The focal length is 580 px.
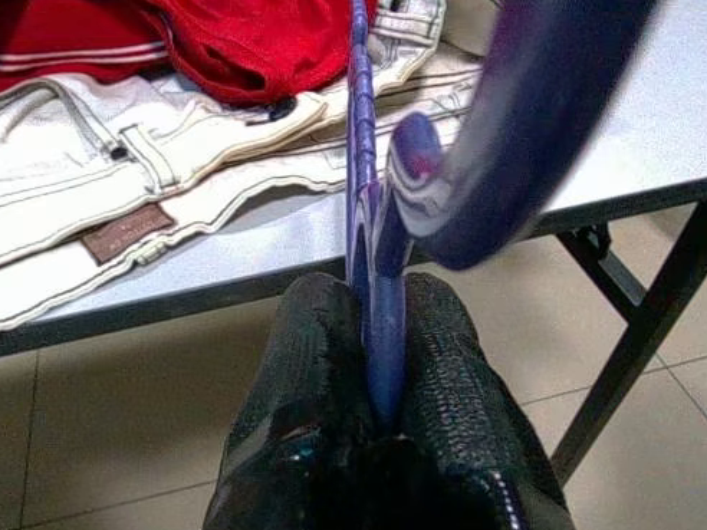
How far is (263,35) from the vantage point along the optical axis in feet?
1.014

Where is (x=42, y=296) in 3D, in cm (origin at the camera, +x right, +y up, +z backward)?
(-12.1, -1.2, -22.2)

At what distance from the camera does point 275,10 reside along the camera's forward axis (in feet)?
1.060

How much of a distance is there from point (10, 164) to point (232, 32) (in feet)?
0.418

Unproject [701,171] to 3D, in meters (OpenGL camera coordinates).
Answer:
(0.181, 0.049, -0.315)

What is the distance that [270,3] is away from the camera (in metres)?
0.324

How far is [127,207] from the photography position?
0.808 ft

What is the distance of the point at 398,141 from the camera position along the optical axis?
0.064m

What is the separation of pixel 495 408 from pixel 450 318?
0.016 metres

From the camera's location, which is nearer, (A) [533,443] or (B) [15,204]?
(A) [533,443]

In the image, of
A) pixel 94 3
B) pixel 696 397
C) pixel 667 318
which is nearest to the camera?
pixel 94 3

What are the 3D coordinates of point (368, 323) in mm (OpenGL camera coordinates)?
(2, -7, -73)

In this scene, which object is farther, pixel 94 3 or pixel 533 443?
pixel 94 3

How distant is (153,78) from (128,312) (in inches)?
5.69

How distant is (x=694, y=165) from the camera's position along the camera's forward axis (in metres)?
0.316

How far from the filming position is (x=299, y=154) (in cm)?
27.8

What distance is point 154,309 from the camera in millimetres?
236

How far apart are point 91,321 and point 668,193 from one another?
287 mm

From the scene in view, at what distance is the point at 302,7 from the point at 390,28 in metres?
0.053

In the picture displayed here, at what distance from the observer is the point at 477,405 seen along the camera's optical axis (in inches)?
2.40

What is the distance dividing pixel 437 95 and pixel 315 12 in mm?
85

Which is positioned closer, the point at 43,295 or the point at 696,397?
the point at 43,295

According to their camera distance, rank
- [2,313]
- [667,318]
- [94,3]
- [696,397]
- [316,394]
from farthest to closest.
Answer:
[696,397], [667,318], [94,3], [2,313], [316,394]
